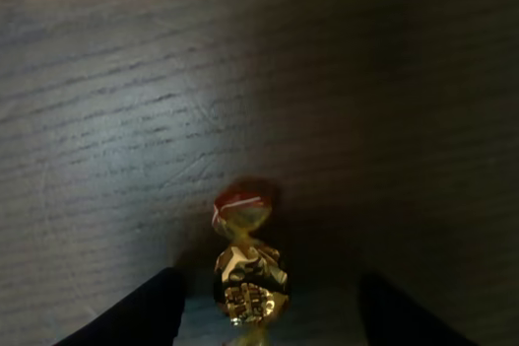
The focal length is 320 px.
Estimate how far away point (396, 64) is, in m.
0.089
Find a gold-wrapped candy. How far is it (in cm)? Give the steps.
Position in the image: (251, 290)
Edge pixels: (216, 263), (282, 261)
Size in the image = √((282 - 216)² + (263 - 261)²) = 66 px
Real size ≈ 1.7 cm
Depth = focal length × real size / size in the image = 320 × 1.7 / 66 = 8.2 cm
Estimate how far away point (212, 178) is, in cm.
9.4
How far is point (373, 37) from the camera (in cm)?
8.7
